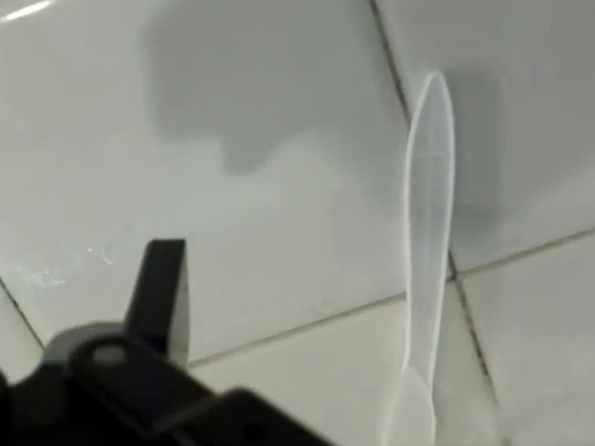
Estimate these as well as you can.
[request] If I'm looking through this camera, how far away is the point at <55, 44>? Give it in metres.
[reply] It's roughly 0.182 metres from the lens.
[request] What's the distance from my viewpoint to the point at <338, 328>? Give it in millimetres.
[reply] Depth: 236 millimetres.
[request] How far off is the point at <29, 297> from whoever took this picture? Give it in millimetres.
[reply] 218 millimetres or so.
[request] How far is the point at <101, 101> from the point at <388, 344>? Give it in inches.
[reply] Roughly 4.2 inches.
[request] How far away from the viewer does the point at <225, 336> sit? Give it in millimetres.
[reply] It's about 233 millimetres away.
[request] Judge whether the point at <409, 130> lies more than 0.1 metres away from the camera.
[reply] yes
